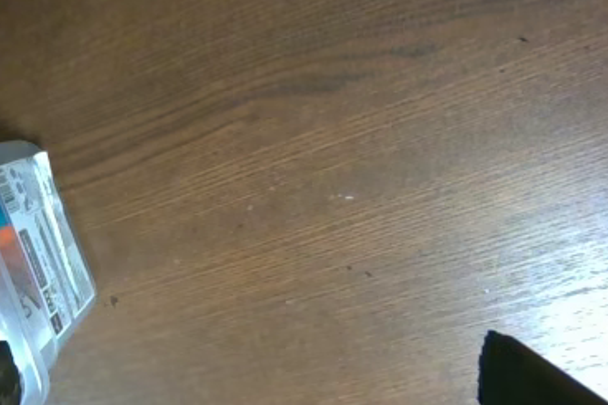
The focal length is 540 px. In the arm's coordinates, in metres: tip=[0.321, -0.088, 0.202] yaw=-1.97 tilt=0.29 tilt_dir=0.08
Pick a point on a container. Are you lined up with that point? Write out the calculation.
Container: at (7, 182)
Spot straight below the gripper: (280, 172)
Offset right in the picture ≈ -0.129 m
Offset up in the picture ≈ 0.001 m
Picture right, in the arm's axes = (cos(yaw), sin(yaw)) = (cos(-1.97), sin(-1.97)) = (-0.389, -0.921)
Picture up, in the arm's axes = (-sin(yaw), cos(yaw)) = (0.921, -0.389)
Move = offset right * picture right + offset up * picture up = -0.129 * (-0.389, -0.921) + 0.001 * (0.921, -0.389) = (0.051, 0.118) m
Target = tip + move = (0.321, -0.088) + (0.051, 0.118) = (0.372, 0.030) m
Distance to move = sqrt(0.051^2 + 0.118^2) = 0.129 m
Lined up (within 0.02 m)? 0.129 >= 0.02, so no
